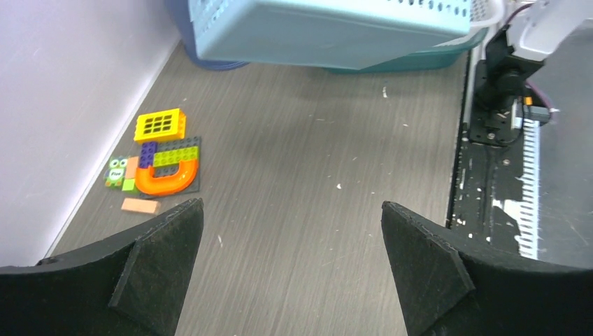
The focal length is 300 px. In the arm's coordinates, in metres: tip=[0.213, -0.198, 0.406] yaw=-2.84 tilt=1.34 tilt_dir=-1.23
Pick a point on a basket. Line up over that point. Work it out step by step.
Basket: at (340, 34)
Where the gripper would land: (334, 286)
Error right in the image ~ 0.035 m
Error up in the image ~ 0.211 m
Image right, in the arm's axes = (cos(yaw), sin(yaw)) = (cos(-2.84), sin(-2.84)) = (-0.955, -0.297)
Image up, in the arm's axes = (-sin(yaw), cos(yaw)) = (0.297, -0.955)
Move = error right * image right + error up * image up = 0.035 * (-0.955, -0.297) + 0.211 * (0.297, -0.955) = (0.029, -0.212) m
Target = tip + move = (0.213, -0.198) + (0.029, -0.212) = (0.242, -0.410) m
Length of the move = sqrt(0.029**2 + (-0.212)**2) = 0.214 m
Lined up to begin with (within 0.02 m)? 0.214 >= 0.02, so no
